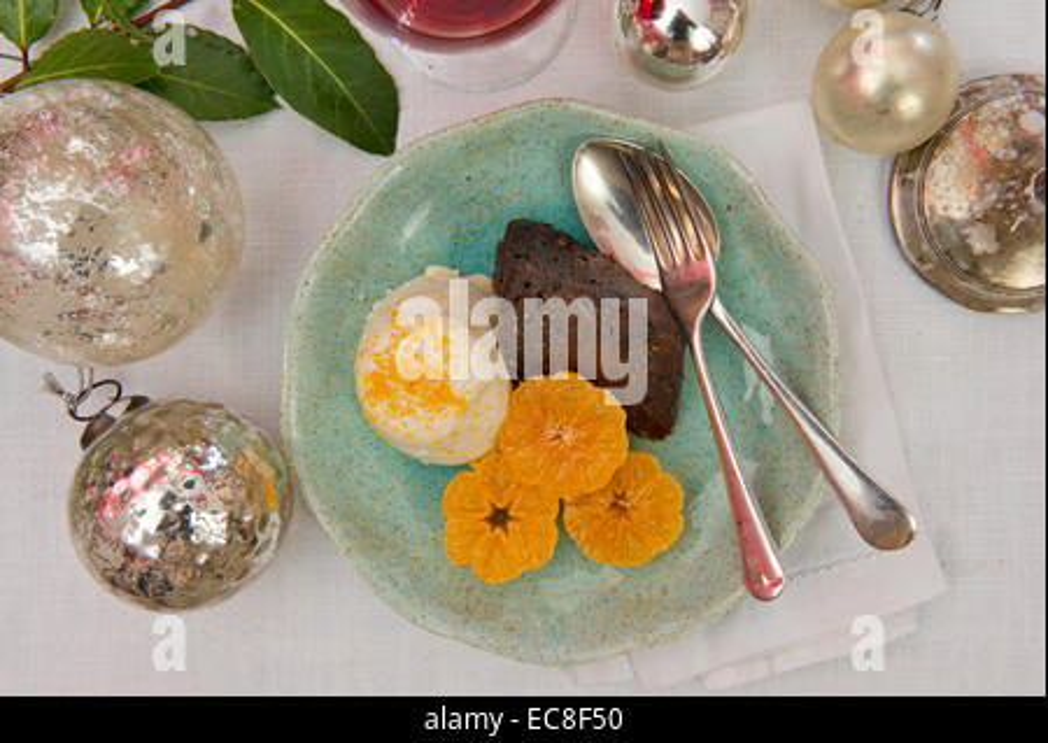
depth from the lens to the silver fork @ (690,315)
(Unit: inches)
16.0 inches

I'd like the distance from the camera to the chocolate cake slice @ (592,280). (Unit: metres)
0.406 metres

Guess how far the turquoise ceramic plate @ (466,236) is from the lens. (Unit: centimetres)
42.0 centimetres

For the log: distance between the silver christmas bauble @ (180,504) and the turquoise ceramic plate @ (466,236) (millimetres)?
141 millimetres

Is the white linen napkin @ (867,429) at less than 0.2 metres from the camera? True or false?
false

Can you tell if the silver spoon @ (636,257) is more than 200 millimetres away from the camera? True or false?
true

